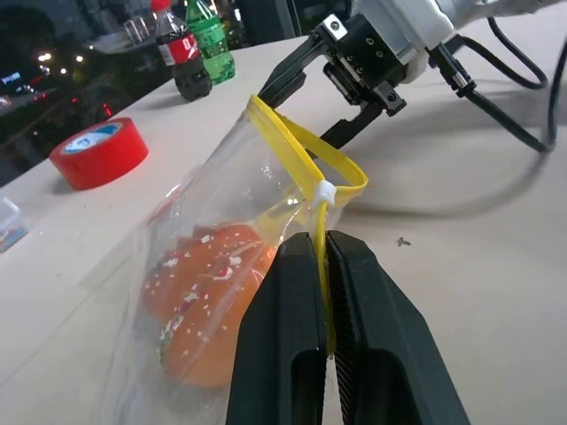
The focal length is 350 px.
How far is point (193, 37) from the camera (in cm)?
53.8
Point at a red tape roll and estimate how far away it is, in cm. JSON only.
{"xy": [98, 153], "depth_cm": 40.8}
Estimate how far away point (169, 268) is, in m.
0.19
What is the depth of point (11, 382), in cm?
21.1
